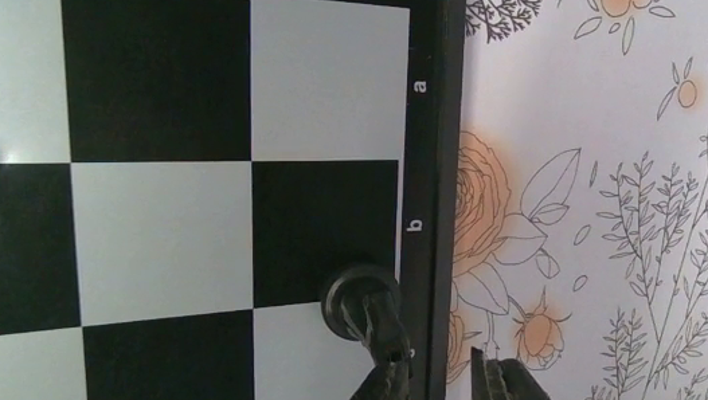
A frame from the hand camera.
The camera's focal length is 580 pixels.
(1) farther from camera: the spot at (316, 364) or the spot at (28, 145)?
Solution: spot at (316, 364)
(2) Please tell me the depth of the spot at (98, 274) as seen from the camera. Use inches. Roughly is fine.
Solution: 5
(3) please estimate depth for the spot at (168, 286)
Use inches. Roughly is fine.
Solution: 5
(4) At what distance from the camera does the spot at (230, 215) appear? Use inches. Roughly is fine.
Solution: 5
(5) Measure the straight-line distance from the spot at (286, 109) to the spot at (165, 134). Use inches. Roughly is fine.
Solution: 1
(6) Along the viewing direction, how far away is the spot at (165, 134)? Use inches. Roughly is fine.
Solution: 5
